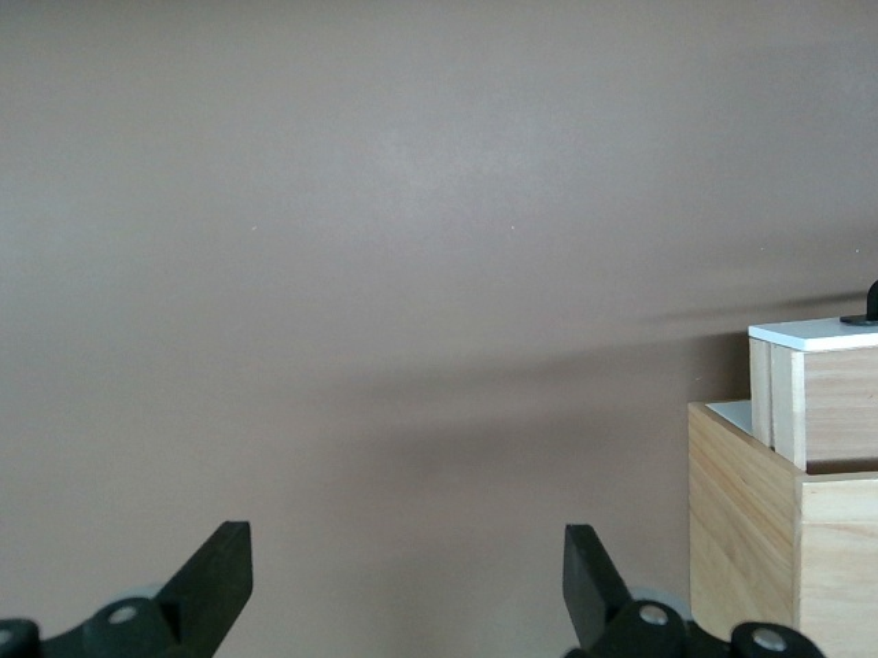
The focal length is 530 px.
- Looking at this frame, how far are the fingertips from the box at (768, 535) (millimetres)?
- Distance is 380 mm.
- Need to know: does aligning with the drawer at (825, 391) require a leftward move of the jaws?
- no
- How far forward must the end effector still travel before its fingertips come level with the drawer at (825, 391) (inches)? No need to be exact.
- 9 in or so.
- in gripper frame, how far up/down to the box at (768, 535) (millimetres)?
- Go 118 mm down.
